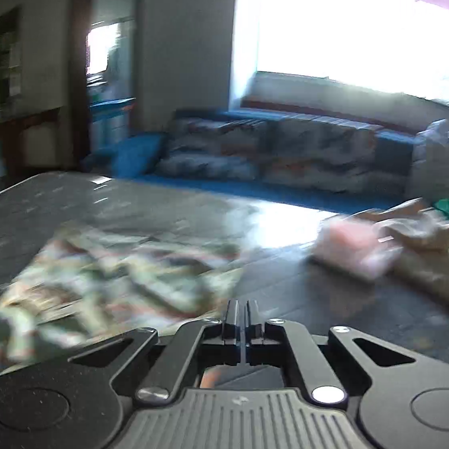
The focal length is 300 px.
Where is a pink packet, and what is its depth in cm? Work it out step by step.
Location: (352, 254)
Edge pixels: (345, 273), (369, 220)
Span in pixels = √((369 - 345)² + (273 - 220)²) = 58 px
Real span ≈ 8.2 cm
Distance = focal length × real span / span in pixels = 300 × 8.2 / 58 = 42.4 cm
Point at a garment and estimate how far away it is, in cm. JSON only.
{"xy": [88, 278], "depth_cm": 37.1}
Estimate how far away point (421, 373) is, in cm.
5.7
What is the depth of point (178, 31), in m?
1.778
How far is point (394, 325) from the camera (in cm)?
32.5
